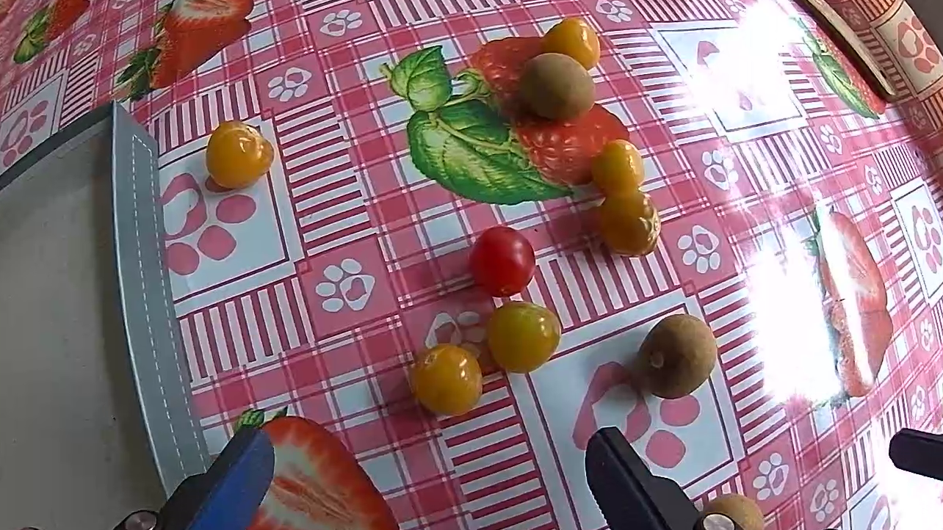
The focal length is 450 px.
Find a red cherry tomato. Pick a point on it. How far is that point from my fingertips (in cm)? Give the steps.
Where the fingertips would meet: at (425, 425), depth ≈ 13.1 cm
Red cherry tomato: at (501, 260), depth ≈ 13.2 cm
Ahead = object depth − fingertip depth = 13.2 − 13.1 = 0.1 cm
Right of the fingertips ≈ 2.2 cm
Down from the fingertips ≈ -4.9 cm
Distance = √(ahead² + right² + down²) = √(0.1² + 2.2² + (-4.9)²) = 5.4 cm
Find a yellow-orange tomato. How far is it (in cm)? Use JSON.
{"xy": [446, 379], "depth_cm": 12.7}
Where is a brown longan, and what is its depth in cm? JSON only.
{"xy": [676, 355], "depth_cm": 12.0}
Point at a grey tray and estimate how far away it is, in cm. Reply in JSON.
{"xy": [144, 247], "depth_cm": 13.6}
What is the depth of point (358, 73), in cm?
16.8
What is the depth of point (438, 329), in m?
0.15
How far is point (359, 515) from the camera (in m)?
0.14
